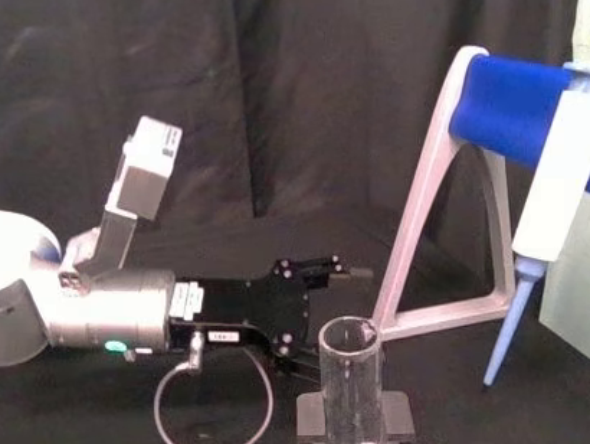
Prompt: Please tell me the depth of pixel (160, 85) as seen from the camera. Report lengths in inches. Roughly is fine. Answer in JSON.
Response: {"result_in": 29}

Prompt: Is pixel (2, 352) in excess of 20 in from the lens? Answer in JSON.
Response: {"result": false}

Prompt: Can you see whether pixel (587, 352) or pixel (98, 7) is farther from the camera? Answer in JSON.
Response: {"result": "pixel (587, 352)"}

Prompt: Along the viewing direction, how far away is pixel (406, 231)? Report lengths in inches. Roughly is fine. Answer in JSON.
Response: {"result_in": 21}

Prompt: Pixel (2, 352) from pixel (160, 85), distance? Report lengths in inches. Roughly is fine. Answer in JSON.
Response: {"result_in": 18}

